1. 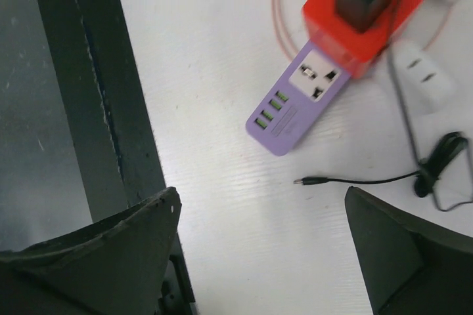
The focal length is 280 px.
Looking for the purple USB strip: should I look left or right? right
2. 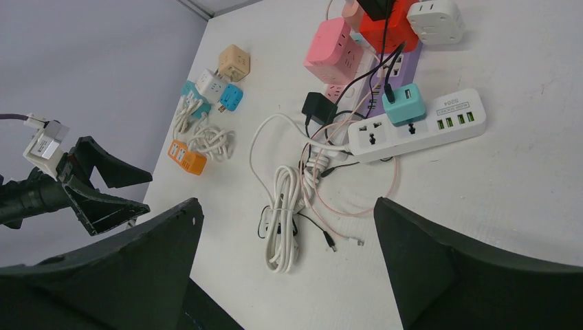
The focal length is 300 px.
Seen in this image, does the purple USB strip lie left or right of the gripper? right
